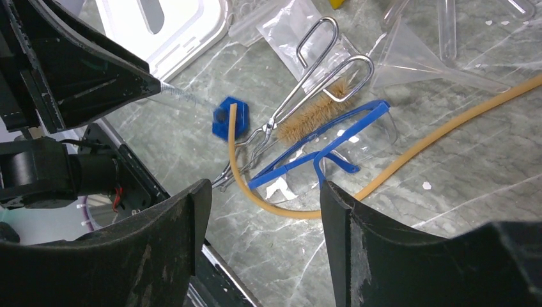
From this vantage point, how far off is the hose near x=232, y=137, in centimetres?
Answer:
Estimated at 32.6 cm.
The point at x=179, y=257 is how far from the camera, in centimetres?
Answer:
Somewhere near 10.9 cm.
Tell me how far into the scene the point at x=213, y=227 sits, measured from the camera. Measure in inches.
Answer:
The point at x=213, y=227 sits about 14.2 in away.
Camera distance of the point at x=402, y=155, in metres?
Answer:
It's about 0.255 m away.
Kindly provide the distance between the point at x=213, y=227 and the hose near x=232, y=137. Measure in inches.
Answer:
About 4.9 in.
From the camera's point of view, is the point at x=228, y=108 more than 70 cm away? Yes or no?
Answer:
No.
